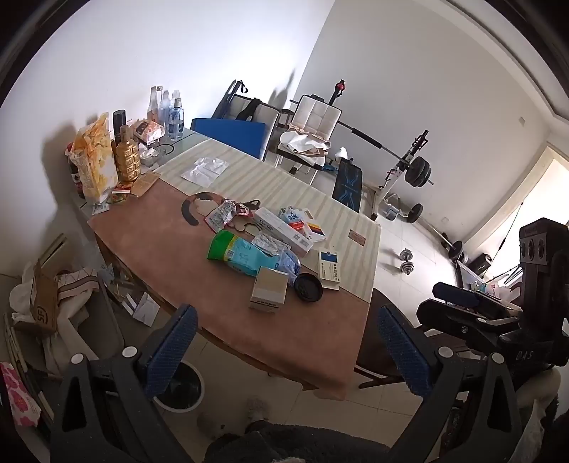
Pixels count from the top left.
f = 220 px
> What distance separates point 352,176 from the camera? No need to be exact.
around 217 centimetres
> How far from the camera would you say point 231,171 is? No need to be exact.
around 82 centimetres
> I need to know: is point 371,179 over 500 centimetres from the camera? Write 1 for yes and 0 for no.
0
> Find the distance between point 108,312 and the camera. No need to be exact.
around 59 centimetres
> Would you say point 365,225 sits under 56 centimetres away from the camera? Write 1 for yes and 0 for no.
0
